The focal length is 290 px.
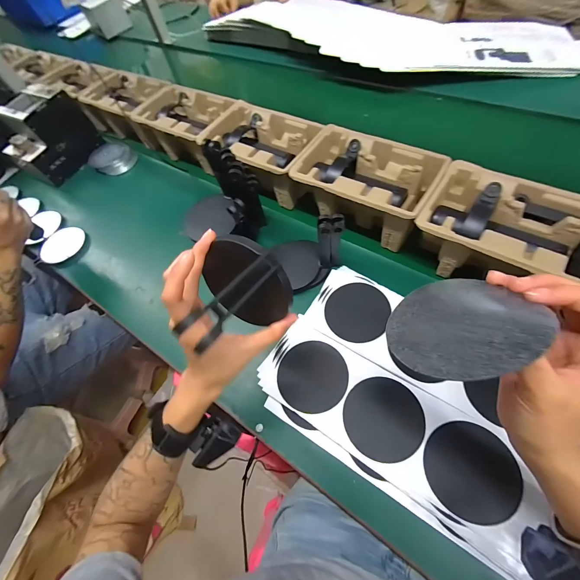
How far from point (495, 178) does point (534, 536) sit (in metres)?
0.42

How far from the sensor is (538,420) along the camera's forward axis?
0.592 ft

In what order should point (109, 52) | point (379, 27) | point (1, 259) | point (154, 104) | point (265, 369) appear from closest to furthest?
point (265, 369), point (1, 259), point (154, 104), point (379, 27), point (109, 52)

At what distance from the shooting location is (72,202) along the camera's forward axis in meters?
0.72

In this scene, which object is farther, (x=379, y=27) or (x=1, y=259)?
(x=379, y=27)

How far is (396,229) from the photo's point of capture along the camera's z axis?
46.5 cm

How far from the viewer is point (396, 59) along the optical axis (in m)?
0.73

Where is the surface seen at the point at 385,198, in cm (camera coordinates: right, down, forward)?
(14.4, -13.9, 43.8)

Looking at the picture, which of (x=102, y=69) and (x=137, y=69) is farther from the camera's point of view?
(x=137, y=69)

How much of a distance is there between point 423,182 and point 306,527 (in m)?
0.58

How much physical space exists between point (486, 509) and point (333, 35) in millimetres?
1058

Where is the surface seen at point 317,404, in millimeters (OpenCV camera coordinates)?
(42, 171, 434)

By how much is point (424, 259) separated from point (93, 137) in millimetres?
882

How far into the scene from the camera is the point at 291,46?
2.947 feet

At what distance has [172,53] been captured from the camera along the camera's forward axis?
1.13 m

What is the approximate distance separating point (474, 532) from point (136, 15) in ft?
5.94

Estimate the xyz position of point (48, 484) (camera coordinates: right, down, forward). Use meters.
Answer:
(-0.485, 0.390, 0.582)

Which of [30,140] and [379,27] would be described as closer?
[30,140]

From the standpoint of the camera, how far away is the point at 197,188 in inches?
26.66

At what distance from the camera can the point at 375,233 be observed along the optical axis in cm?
54.5

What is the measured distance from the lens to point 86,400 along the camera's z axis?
48.35 inches

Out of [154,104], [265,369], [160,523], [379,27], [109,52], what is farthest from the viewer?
[109,52]

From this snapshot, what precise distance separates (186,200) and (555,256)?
2.183 feet
